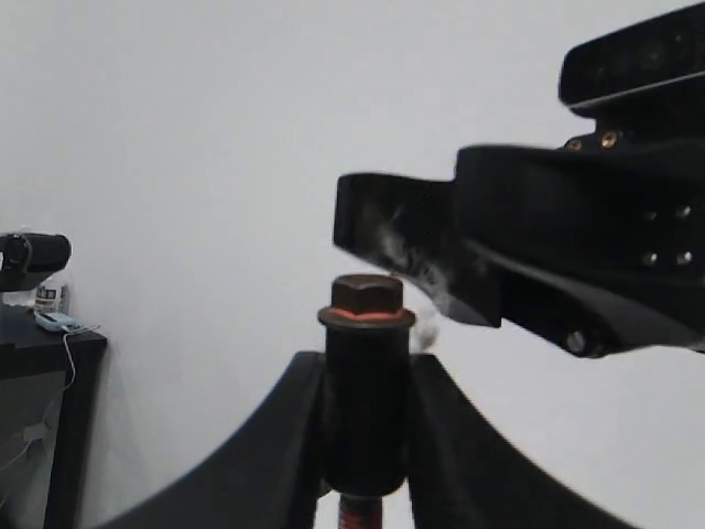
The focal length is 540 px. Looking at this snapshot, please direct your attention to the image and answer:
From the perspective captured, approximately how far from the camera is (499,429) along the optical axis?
0.779 m

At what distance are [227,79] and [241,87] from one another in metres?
0.045

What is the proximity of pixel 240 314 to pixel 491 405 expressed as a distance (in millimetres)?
515

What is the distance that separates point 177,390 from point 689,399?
0.952 meters

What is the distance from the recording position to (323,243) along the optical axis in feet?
3.069

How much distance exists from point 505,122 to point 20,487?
5.300 feet

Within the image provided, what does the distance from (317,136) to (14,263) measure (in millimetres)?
594

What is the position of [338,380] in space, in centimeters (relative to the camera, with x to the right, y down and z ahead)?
(-0.3, 2.7, 10.4)

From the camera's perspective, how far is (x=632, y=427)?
68.6cm

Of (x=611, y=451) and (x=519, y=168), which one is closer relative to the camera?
(x=519, y=168)

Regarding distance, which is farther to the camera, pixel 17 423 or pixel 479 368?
pixel 17 423

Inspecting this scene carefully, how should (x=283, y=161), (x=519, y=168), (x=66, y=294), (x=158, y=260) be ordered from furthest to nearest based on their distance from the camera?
(x=66, y=294) → (x=158, y=260) → (x=283, y=161) → (x=519, y=168)

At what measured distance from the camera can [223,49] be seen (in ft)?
3.544

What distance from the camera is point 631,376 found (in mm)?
684

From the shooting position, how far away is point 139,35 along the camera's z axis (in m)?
1.232

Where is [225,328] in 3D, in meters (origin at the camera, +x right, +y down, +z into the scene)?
(-0.258, 0.177, 1.094)

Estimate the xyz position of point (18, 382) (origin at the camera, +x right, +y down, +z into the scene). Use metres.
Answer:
(-0.927, 0.394, 1.519)

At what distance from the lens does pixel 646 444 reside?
0.679 metres

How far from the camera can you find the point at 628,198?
0.437ft

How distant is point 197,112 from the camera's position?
112.6 centimetres

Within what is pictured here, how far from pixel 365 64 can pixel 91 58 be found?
81.2 centimetres

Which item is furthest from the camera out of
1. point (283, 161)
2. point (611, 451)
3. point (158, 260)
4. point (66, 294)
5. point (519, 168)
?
point (66, 294)

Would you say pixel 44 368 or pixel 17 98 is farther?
pixel 17 98
